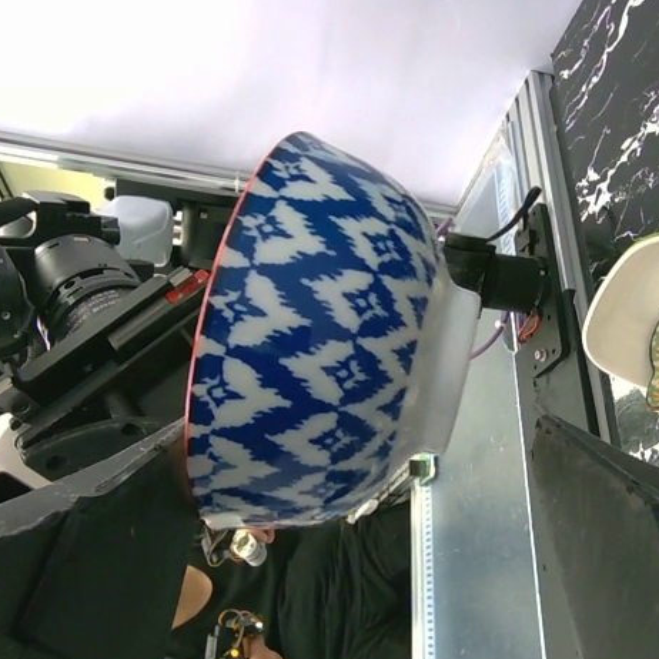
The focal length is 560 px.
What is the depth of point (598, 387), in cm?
51.3
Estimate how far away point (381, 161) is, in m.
0.89
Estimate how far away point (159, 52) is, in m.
0.71
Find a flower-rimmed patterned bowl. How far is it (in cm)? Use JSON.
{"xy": [328, 373], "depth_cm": 11.9}
